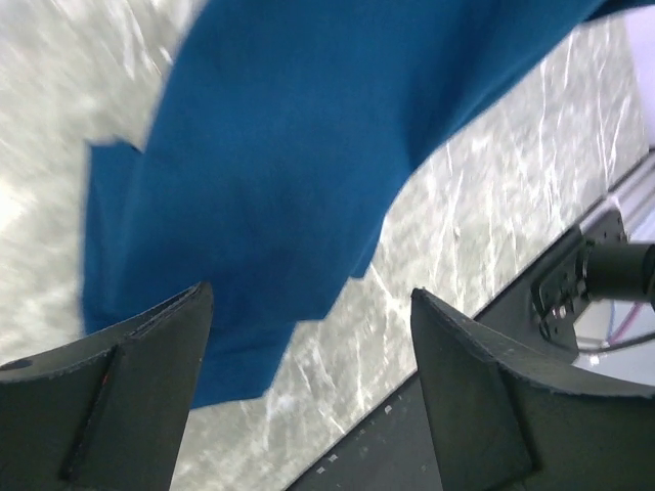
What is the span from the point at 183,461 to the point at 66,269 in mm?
117

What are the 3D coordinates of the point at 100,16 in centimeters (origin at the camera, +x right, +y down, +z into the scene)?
(-10.9, -11.2, 19.2)

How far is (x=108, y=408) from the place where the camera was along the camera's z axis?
8.1cm

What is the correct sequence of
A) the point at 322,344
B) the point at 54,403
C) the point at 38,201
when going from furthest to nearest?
the point at 322,344
the point at 38,201
the point at 54,403

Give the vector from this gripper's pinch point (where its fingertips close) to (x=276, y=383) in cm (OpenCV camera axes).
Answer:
(-2.4, 6.4, 9.3)

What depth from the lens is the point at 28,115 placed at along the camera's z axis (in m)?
0.18

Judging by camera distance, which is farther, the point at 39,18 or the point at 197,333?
the point at 39,18

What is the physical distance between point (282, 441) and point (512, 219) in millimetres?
281

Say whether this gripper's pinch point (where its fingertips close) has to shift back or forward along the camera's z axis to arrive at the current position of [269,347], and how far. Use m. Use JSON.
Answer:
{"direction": "forward", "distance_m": 0.087}

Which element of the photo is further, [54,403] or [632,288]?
[632,288]

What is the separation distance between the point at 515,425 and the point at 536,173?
390mm

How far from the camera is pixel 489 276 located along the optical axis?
356 millimetres

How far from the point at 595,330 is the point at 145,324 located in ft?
1.66

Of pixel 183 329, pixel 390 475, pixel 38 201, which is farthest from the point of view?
pixel 390 475

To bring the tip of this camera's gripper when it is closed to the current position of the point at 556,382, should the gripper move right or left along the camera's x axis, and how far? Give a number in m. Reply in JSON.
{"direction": "right", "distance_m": 0.044}

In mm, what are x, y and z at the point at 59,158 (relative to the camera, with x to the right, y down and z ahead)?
(-123, -42, 183)

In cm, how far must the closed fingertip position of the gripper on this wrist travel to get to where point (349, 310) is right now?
12.7

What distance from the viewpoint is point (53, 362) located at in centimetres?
7.7

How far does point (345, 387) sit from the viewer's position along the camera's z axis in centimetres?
27.0

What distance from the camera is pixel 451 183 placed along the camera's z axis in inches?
12.95

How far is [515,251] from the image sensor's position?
0.38 metres

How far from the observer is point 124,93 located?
7.76 inches

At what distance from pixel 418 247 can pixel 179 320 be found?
0.22 meters

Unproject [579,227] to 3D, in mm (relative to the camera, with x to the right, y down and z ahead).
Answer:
(281, -23, 440)

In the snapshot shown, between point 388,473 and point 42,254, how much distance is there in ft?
0.85

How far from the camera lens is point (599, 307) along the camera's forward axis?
0.46 meters

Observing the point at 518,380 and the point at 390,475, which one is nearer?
the point at 518,380
